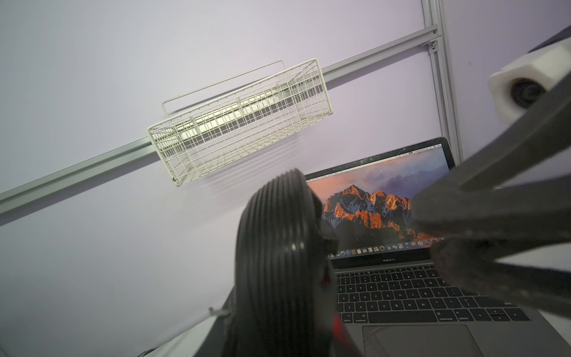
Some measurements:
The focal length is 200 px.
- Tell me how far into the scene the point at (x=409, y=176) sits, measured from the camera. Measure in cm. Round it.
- Approx. 40 cm.
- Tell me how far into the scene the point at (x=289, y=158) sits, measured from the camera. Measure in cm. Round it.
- Approx. 50 cm.
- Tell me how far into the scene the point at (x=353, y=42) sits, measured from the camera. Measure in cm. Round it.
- Approx. 48 cm.
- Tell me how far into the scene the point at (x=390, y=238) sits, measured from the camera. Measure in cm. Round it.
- Approx. 41 cm.
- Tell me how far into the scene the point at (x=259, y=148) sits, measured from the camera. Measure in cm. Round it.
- Approx. 46 cm.
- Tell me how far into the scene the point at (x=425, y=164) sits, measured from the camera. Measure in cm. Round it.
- Approx. 39 cm.
